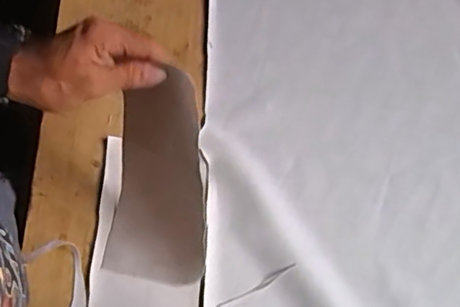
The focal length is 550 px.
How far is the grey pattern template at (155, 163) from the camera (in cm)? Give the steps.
Endpoints: (178, 68), (152, 280)
Physical size ≈ 20.5 cm
Size in pixels = sqrt((178 - 152)^2 + (280 - 68)^2) = 214 px
Depth = focal length * physical size / size in pixels = 550 * 20.5 / 214 = 52.7 cm
